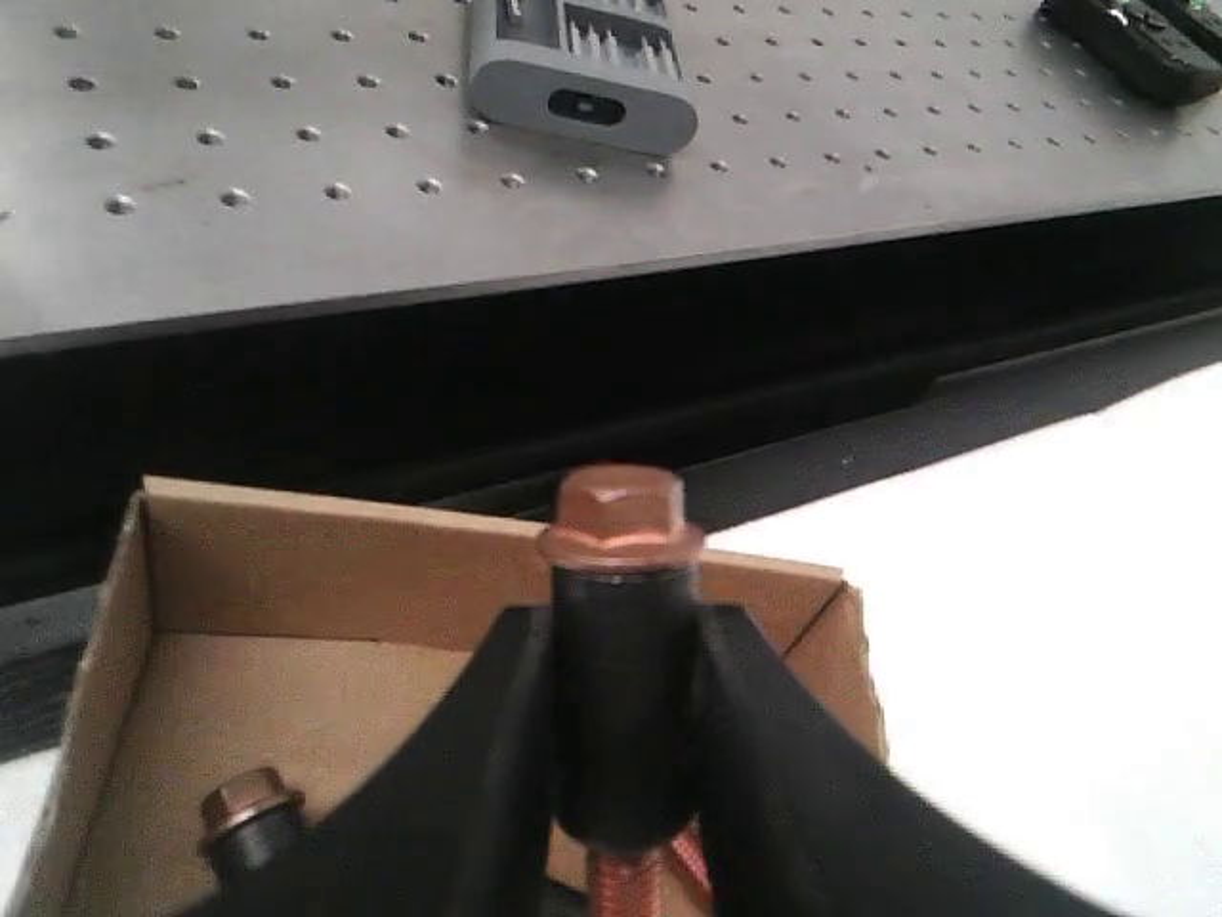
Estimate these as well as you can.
What's the minimum gripper opening that fits around the copper hex-head bolt, in cm? Digits only. 1.5
how far apart the black cylindrical sleeve at (621, 736) and the copper hex-head bolt at (621, 522)
(Unit: cm) Digits only. 2.4
How far is the black cylindrical sleeve from me, looking through this camera, in cm? Digits only. 10.5
